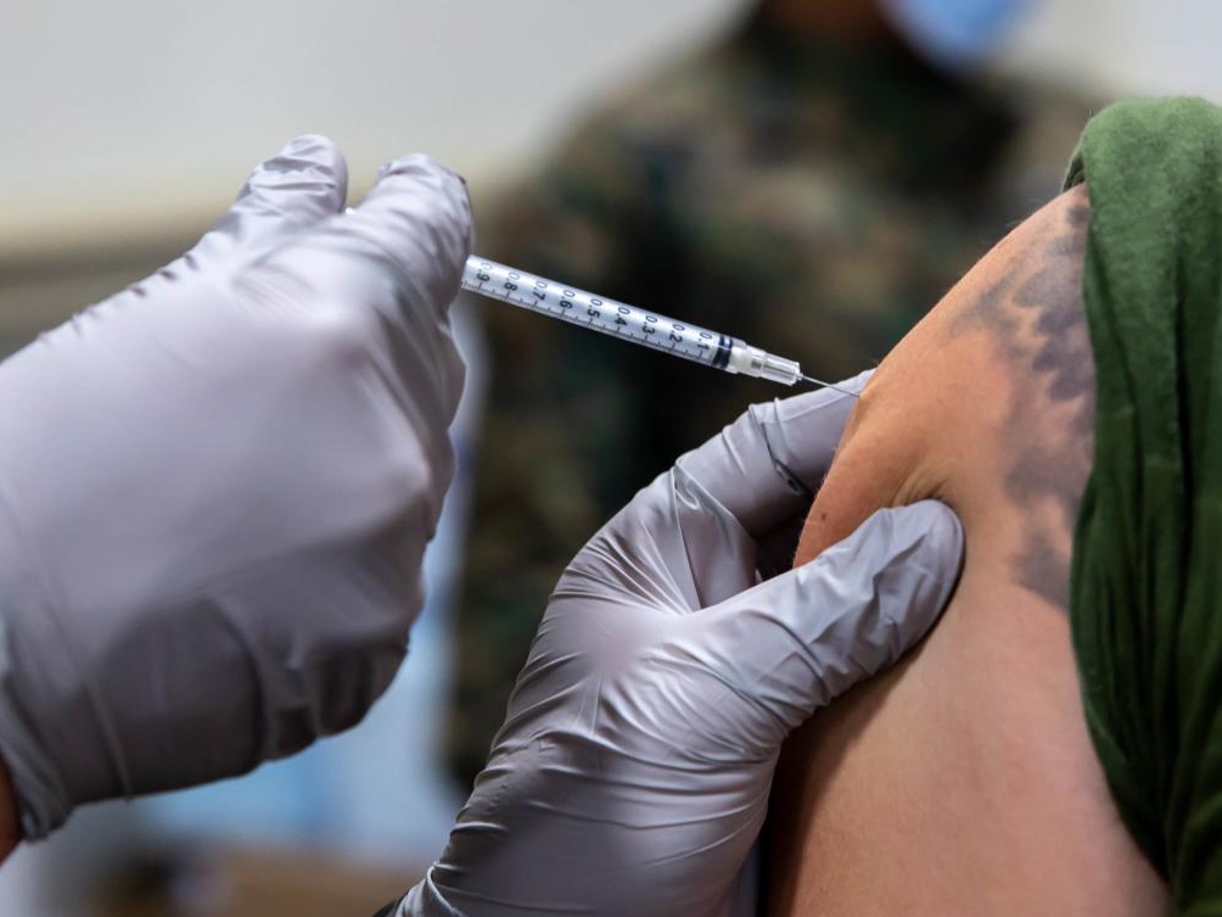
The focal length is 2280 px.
Is the syringe at (628, 323) nearer than 90 cm to the camera or not? Format: JSON Answer: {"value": true}
Give me the depth of the white latex glove at (200, 493). In centimetres, please. Format: JSON Answer: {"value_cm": 39.6}
camera to pixel (231, 576) distance pls
In centimetres, please. Format: JSON Answer: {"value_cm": 39.6}
What's the camera's distance to pixel (769, 682) (centimetres)? Format: JSON Answer: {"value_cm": 41.8}
What's the range from the camera to pixel (581, 678) (centimetres)? Format: JSON Answer: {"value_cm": 43.8}
